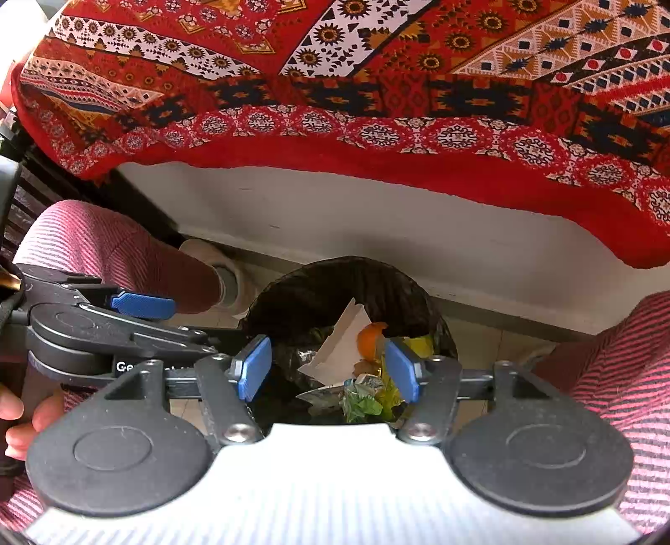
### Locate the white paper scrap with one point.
(341, 341)

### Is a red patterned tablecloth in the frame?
Yes.

